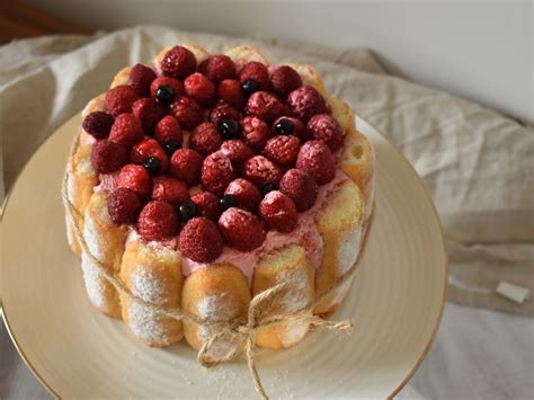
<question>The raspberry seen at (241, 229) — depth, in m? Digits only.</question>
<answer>0.499</answer>
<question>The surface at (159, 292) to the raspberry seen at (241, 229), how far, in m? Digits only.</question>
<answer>0.051</answer>
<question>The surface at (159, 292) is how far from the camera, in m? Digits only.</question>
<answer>0.511</answer>
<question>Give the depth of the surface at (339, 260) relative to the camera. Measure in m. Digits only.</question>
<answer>0.535</answer>
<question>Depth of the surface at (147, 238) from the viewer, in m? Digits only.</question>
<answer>0.509</answer>
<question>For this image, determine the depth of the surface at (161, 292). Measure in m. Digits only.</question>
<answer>0.512</answer>
